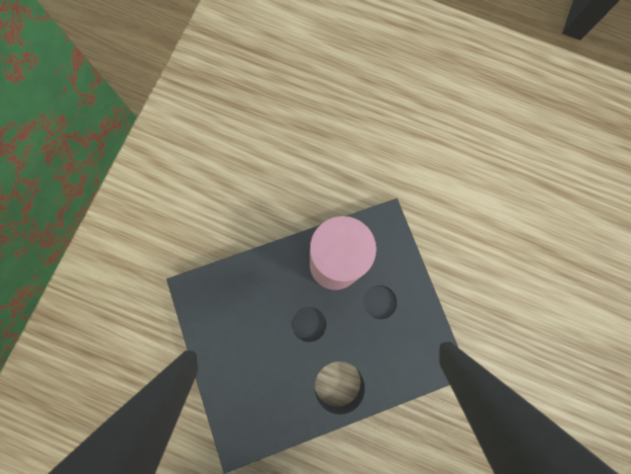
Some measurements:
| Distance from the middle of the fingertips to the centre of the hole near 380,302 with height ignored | 0.043 metres |
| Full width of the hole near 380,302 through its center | 0.019 metres |
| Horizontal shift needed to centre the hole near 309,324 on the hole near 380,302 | 0.042 metres |
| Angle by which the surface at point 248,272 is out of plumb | 90 degrees |
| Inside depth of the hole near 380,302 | 0.005 metres |
